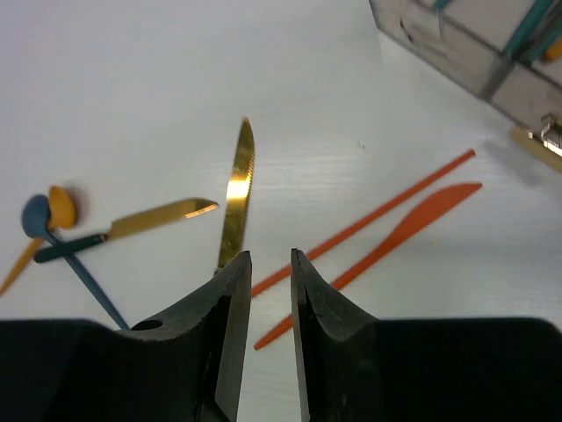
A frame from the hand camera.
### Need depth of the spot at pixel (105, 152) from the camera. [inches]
12.0 inches.

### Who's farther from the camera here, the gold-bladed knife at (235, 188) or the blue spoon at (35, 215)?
The blue spoon.

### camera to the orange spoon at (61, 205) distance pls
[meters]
0.310 meters.

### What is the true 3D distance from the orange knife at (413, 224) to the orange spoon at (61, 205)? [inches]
11.7 inches.

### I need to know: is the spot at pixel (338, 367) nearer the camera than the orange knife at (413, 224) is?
Yes.

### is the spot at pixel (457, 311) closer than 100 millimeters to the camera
No.

